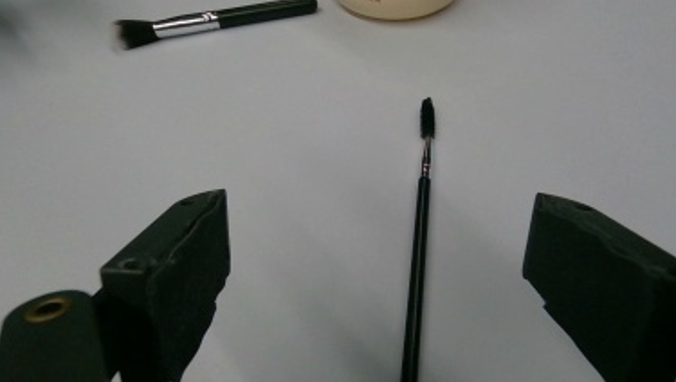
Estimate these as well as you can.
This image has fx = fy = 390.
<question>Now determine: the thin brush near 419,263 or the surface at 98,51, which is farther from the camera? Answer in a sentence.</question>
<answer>The surface at 98,51 is further away.</answer>
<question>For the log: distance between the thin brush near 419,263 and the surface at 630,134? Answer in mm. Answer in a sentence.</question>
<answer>They're about 133 millimeters apart.</answer>
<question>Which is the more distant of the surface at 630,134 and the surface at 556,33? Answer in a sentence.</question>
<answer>That would be the surface at 556,33.</answer>
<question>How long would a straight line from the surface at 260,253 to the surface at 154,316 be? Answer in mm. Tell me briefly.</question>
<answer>About 108 millimeters.</answer>
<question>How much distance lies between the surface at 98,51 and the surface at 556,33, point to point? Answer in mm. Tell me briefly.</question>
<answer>Straight line: 320 millimeters.</answer>
